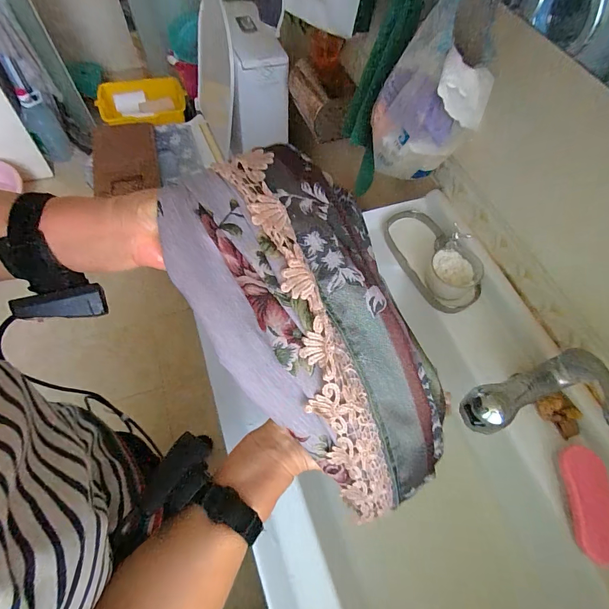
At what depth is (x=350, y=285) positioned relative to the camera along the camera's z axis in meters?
0.294

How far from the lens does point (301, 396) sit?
0.997 ft

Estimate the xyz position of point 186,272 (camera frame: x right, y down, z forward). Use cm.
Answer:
(-10.0, -2.6, 29.4)

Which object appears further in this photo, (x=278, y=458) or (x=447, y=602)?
(x=447, y=602)

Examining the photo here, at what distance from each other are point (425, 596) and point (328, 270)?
504mm

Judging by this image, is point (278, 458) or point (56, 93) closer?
point (278, 458)

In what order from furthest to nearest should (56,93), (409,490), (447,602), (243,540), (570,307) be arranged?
1. (56,93)
2. (570,307)
3. (447,602)
4. (409,490)
5. (243,540)

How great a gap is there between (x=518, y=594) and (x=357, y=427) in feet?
1.263

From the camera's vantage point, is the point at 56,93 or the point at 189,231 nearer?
the point at 189,231

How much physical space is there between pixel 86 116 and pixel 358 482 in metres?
2.173

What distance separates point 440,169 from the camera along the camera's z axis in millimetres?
690

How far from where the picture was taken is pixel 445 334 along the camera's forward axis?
0.598 meters

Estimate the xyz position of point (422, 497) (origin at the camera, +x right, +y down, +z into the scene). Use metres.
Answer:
(0.197, 0.321, 0.559)

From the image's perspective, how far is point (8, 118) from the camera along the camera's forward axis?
1601mm

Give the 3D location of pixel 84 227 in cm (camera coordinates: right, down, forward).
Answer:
(-18.6, -6.4, 29.6)

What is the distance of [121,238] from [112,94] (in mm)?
1500

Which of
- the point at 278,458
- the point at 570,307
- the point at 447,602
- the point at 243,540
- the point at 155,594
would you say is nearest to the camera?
the point at 155,594

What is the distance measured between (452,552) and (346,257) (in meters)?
0.498

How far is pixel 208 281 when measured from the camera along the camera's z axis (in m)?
0.292

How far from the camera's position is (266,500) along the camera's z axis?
0.311 metres

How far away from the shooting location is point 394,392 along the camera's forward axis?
0.314 m

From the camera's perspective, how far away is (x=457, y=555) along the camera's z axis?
0.497 meters

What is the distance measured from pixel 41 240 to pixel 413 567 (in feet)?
2.063
